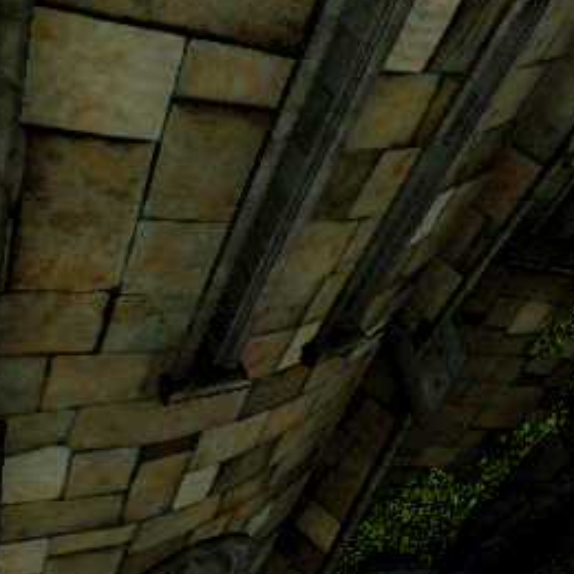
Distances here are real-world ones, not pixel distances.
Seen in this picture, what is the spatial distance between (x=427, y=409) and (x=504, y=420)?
14.0 ft

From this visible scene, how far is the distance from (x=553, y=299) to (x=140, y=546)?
211 inches

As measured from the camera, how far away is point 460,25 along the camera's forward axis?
9.78ft

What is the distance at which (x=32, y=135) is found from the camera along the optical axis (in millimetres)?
2570

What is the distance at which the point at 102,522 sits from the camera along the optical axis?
4738 millimetres

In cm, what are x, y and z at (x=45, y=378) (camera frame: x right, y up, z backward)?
(-121, -46, -360)

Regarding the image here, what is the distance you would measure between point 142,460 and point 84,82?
2.64 m

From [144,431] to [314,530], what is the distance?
364cm

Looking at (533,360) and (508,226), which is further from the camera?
(533,360)

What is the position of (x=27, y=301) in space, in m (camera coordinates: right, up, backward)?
(-1.15, -0.06, -3.17)

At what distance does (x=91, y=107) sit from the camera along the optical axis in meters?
2.56

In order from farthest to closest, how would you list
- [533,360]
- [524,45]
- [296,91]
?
[533,360] → [524,45] → [296,91]

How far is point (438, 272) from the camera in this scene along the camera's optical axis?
5294 mm

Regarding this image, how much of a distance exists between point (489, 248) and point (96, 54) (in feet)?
11.0

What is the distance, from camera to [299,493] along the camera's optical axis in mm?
7146

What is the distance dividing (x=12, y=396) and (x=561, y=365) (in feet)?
23.9

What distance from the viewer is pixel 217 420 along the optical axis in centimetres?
455

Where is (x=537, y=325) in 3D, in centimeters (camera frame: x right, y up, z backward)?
(300, -45, -835)

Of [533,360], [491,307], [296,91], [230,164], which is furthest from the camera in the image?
[533,360]

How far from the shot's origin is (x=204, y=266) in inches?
132

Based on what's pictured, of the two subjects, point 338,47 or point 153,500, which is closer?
point 338,47

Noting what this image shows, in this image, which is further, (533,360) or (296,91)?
(533,360)

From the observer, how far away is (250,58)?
262cm
